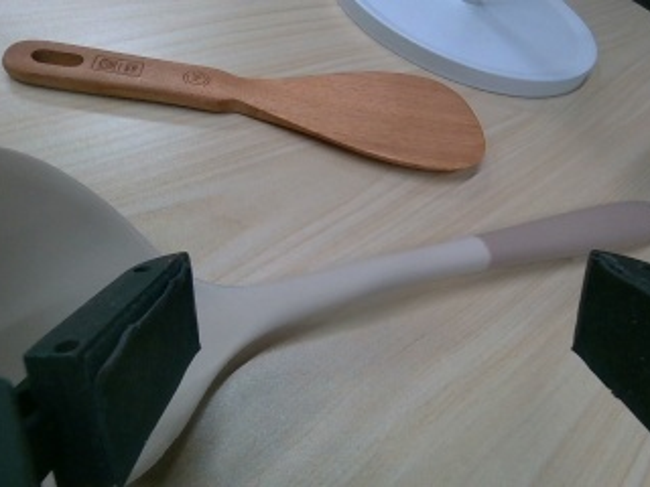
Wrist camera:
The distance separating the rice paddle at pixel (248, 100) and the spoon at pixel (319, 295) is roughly 10 centimetres.
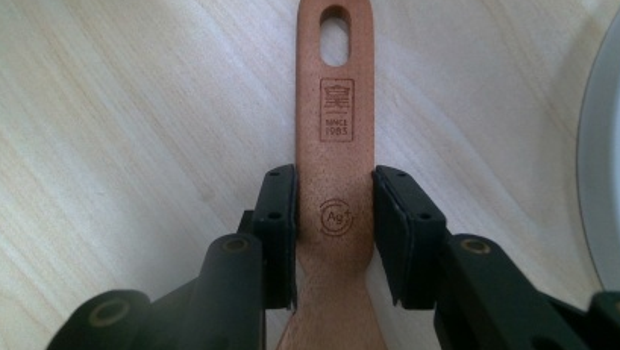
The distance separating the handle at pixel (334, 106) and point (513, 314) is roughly 7 centimetres.
